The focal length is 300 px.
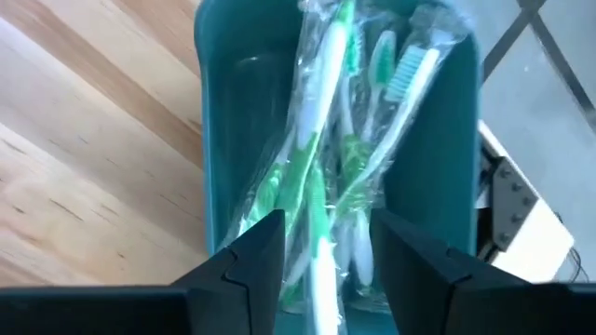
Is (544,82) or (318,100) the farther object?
(544,82)

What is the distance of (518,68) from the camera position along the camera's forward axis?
1461mm

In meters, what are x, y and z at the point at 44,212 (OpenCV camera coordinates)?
(-0.145, 0.025, 0.166)

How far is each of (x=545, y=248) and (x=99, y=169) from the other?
1.289ft

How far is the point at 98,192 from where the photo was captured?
174 millimetres

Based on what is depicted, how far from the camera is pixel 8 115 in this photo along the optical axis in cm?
15.7

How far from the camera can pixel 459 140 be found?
0.543 feet

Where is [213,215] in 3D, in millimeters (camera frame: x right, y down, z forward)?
(-44, 24, 147)

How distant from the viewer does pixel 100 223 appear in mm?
175

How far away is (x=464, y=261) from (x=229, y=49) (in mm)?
157

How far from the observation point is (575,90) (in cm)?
162.4

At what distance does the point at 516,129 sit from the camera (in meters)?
1.50

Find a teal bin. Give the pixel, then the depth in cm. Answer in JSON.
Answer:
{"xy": [223, 121], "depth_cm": 19.0}

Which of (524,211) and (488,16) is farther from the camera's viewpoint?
(488,16)

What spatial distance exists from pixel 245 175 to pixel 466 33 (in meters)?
0.15

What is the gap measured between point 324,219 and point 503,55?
5.453ft

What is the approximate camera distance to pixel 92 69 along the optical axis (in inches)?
6.60
